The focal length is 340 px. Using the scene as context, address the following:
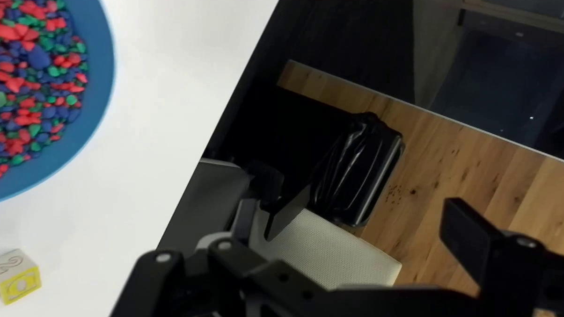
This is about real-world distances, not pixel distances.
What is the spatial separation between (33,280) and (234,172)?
0.805 meters

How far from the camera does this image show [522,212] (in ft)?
5.055

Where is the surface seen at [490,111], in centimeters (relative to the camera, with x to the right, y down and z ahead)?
(286.7, -64.0, 469.3)

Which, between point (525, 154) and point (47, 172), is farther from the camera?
point (525, 154)

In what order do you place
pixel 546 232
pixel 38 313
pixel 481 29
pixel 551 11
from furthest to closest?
1. pixel 481 29
2. pixel 551 11
3. pixel 546 232
4. pixel 38 313

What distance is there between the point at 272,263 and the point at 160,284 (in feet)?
0.102

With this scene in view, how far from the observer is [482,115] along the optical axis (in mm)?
4666

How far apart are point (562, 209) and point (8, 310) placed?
1.892 metres

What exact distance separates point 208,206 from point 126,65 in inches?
30.40

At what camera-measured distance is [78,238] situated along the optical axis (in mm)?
384

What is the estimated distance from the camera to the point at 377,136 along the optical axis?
1590 mm

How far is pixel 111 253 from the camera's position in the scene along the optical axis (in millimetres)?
439

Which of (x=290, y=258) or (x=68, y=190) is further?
(x=290, y=258)

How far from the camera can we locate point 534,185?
5.054 ft

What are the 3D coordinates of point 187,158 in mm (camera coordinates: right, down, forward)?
(-133, 1, 490)

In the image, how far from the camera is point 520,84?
4.613m

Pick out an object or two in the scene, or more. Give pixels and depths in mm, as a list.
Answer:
- yellow-sided toy block (19, 281): 316 mm

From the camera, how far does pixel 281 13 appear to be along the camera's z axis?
1.783 metres
